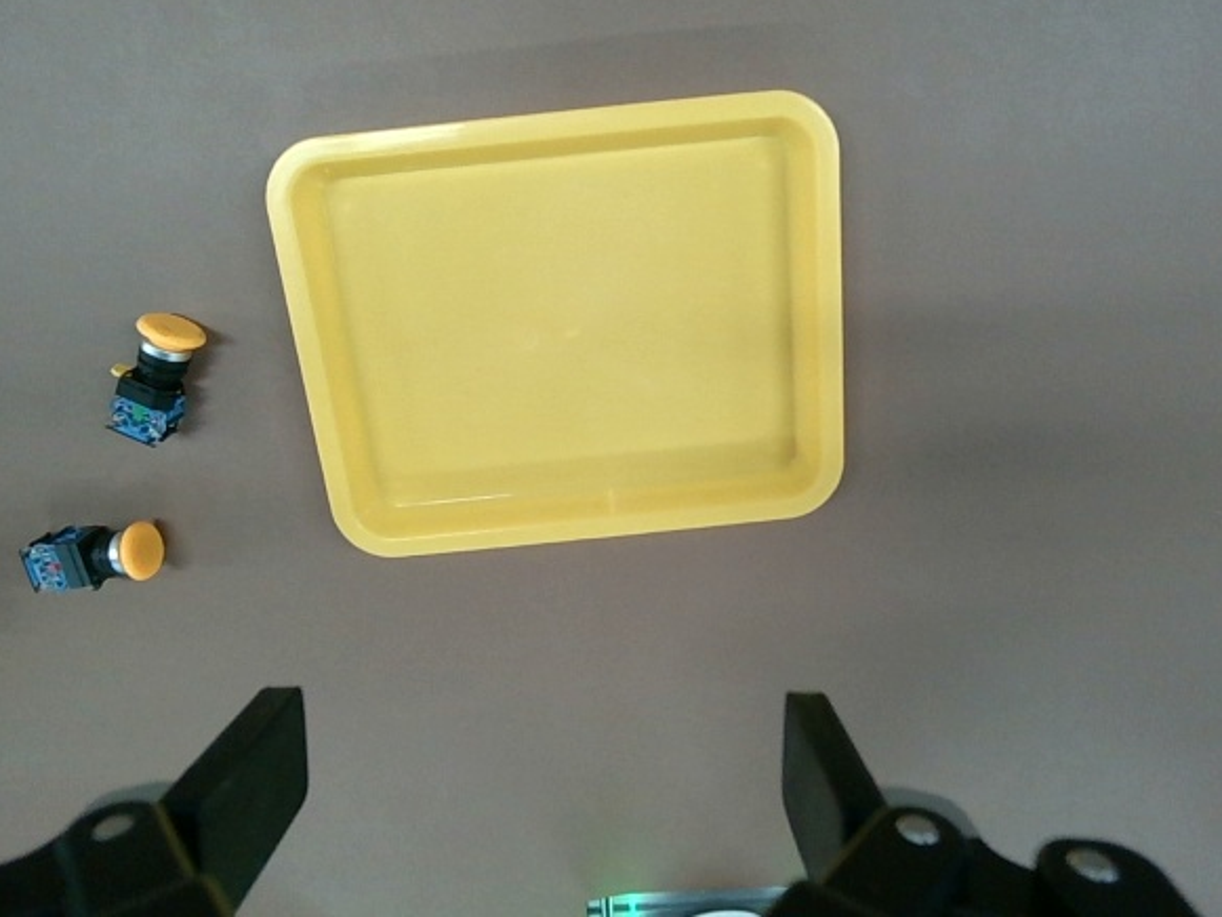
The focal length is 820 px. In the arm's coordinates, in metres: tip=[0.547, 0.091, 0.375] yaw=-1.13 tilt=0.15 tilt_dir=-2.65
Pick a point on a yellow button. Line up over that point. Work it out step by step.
Yellow button: at (171, 333)
Where the gripper would land: (580, 355)
Gap right in the image ≈ -0.251 m
Gap up in the image ≈ 0.022 m
Image right, in the arm's axes = (cos(yaw), sin(yaw)) = (cos(-1.13), sin(-1.13)) = (0.427, -0.904)
Image up, in the arm's axes = (-sin(yaw), cos(yaw)) = (0.904, 0.427)
Move = gap right × image right + gap up × image up = -0.251 × (0.427, -0.904) + 0.022 × (0.904, 0.427) = (-0.087, 0.236) m
Target = tip + move = (0.547, 0.091) + (-0.087, 0.236) = (0.460, 0.327) m
Distance to move = √((-0.087)² + 0.236²) = 0.252 m
Lined up before moving (within 0.02 m)? 0.252 ≥ 0.02, so no
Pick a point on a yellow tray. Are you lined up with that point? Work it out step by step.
Yellow tray: at (568, 318)
Where the gripper would land: (580, 355)
Gap right in the image ≈ -0.008 m
Gap up in the image ≈ 0.024 m
Image right, in the arm's axes = (cos(yaw), sin(yaw)) = (cos(-1.13), sin(-1.13)) = (0.427, -0.904)
Image up, in the arm's axes = (-sin(yaw), cos(yaw)) = (0.904, 0.427)
Move = gap right × image right + gap up × image up = -0.008 × (0.427, -0.904) + 0.024 × (0.904, 0.427) = (0.018, 0.017) m
Target = tip + move = (0.547, 0.091) + (0.018, 0.017) = (0.565, 0.108) m
Distance to move = √(0.018² + 0.017²) = 0.025 m
Lined up (within 0.02 m)? 0.025 ≥ 0.02, so no
